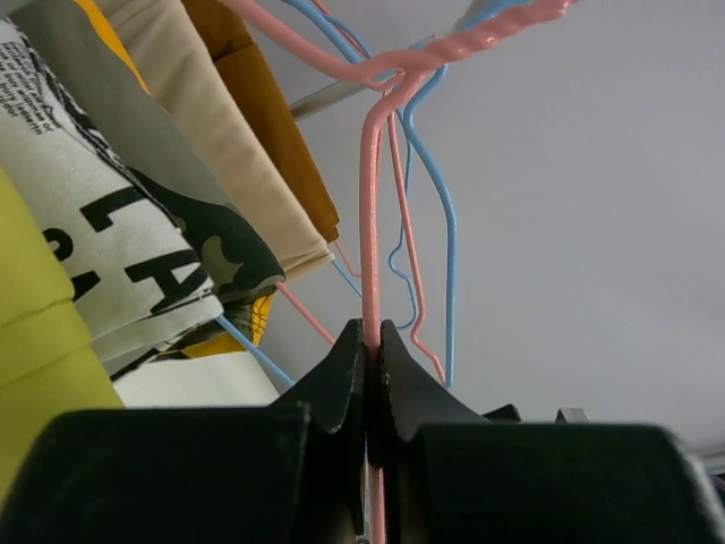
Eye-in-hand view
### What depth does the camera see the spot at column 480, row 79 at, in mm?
around 570 millimetres

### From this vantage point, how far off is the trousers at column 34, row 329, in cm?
around 15.4 centimetres

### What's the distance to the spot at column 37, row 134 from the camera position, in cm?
around 17.4 centimetres

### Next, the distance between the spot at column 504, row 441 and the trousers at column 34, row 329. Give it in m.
around 0.176 metres

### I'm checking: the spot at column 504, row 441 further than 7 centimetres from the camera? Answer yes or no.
no

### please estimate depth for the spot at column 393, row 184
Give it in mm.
around 640 millimetres

